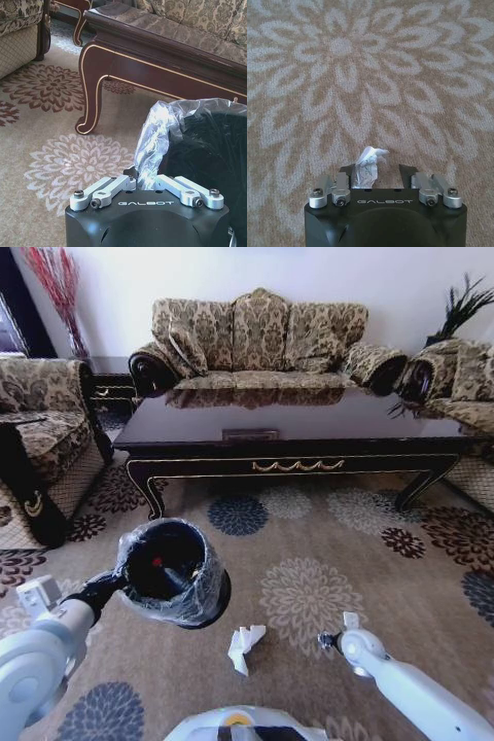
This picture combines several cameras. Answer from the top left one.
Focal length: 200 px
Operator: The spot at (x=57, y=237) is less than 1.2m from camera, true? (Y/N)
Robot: Y
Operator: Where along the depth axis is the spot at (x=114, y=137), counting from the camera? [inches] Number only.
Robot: 38.4
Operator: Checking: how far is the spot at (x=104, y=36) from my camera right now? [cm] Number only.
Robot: 69.2
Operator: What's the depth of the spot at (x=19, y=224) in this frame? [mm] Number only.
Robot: 554
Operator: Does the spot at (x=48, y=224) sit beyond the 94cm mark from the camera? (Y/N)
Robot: N
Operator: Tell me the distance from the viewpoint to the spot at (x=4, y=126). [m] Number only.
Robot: 0.832
